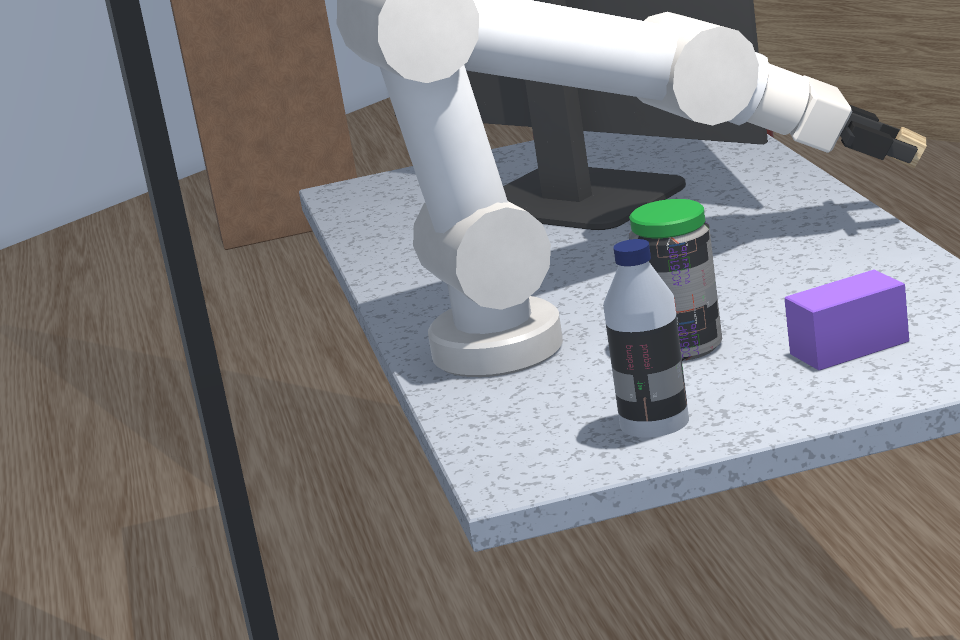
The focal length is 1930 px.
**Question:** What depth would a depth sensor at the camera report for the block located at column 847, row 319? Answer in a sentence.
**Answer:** The block located at column 847, row 319 appears at a camera distance of 1.71 metres.

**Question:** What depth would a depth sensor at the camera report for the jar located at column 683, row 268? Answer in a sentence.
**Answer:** In camera coordinates, the jar located at column 683, row 268 has a depth of 1.75 metres.

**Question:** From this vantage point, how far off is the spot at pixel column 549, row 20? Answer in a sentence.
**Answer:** The spot at pixel column 549, row 20 appears at a camera distance of 1.80 metres.

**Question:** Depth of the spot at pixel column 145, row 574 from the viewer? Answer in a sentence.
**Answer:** The spot at pixel column 145, row 574 is at a depth of 3.26 metres.

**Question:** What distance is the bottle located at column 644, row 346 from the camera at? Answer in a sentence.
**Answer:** In this image, the depth of the bottle located at column 644, row 346 is roughly 1.61 metres.

